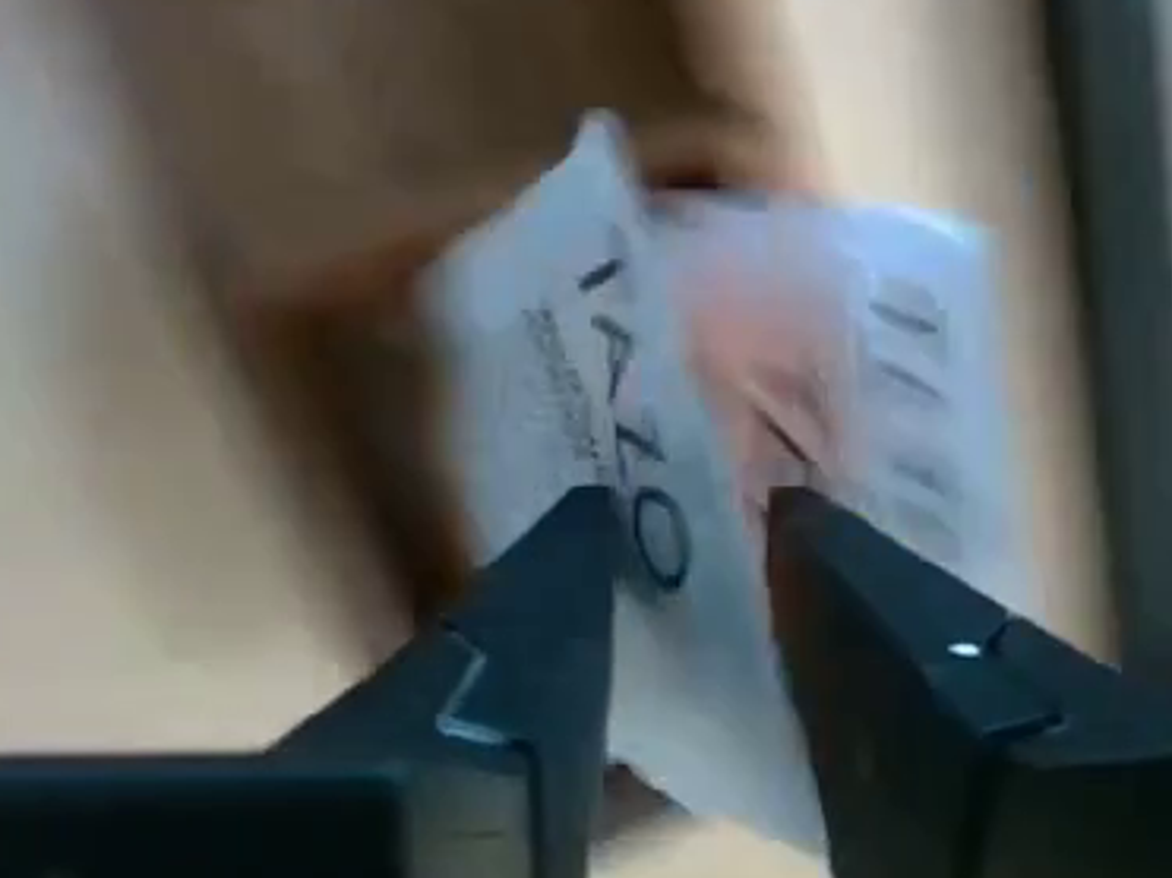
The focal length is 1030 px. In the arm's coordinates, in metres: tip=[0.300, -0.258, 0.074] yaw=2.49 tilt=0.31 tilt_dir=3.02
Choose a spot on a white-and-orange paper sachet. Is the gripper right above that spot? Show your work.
White-and-orange paper sachet: pixel (709, 487)
Going straight down, the gripper lands at: (708, 539)
Error right in the image ≈ -0.002 m
Error up in the image ≈ 0.007 m
Image right, in the arm's axes = (cos(yaw), sin(yaw)) = (cos(2.49), sin(2.49)) = (-0.795, 0.606)
Image up, in the arm's axes = (-sin(yaw), cos(yaw)) = (-0.606, -0.795)
Move = error right × image right + error up × image up = -0.002 × (-0.795, 0.606) + 0.007 × (-0.606, -0.795) = (-0.003, -0.007) m
Target = tip + move = (0.300, -0.258) + (-0.003, -0.007) = (0.297, -0.265) m
Length of the move = √((-0.003)² + (-0.007)²) = 0.008 m
Lined up (within 0.02 m)? 0.008 < 0.02, so yes
